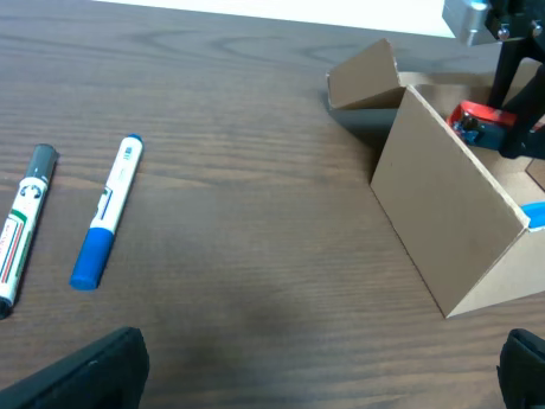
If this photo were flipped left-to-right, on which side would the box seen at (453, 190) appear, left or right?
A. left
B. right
A
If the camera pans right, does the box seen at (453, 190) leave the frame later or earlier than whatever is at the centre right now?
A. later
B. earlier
A
